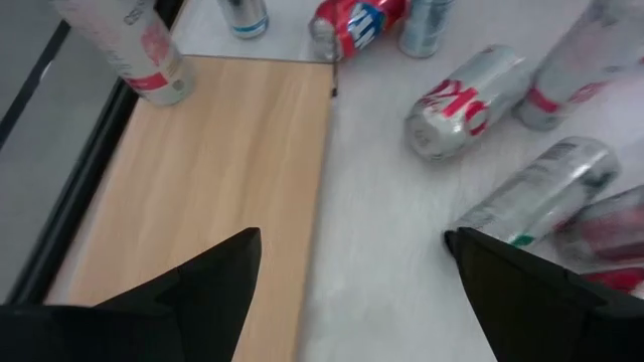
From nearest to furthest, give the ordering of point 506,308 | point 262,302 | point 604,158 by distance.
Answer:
point 506,308 < point 262,302 < point 604,158

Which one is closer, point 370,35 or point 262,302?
point 262,302

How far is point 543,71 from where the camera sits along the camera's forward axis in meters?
0.300

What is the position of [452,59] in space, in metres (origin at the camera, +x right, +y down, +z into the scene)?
(0.153, -0.149, 0.387)

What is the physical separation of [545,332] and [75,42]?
2052mm

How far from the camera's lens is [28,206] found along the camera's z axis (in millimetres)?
1250

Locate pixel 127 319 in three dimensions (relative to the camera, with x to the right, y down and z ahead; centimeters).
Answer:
(-2.9, 1.9, 4.7)

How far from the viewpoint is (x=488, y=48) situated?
319 mm

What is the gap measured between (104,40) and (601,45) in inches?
14.75

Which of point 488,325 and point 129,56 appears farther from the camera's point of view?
point 129,56

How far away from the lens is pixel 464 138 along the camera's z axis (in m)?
0.295

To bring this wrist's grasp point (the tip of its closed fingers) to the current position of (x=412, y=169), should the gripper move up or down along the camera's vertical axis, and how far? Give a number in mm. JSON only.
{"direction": "up", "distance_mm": 35}

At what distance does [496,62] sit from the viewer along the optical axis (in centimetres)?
30.5

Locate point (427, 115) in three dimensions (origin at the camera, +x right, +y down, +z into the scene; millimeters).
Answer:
(93, -63, 295)

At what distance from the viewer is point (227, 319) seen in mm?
80

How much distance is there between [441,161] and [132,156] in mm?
306

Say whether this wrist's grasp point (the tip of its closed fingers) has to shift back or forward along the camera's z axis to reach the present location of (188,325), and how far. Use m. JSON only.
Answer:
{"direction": "back", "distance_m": 0.047}

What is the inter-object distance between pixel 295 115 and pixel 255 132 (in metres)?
0.042

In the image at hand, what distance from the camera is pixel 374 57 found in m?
0.393

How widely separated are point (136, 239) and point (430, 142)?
27.7 cm

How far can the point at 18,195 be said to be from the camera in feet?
4.162

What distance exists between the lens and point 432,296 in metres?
0.293

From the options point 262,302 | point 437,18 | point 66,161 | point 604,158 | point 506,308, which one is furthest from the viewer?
point 66,161

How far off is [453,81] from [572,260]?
7.67 inches

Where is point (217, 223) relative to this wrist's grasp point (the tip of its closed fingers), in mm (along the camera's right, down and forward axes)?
(-101, 15, 168)

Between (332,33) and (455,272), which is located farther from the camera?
(332,33)

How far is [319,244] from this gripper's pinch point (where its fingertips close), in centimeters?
20.9
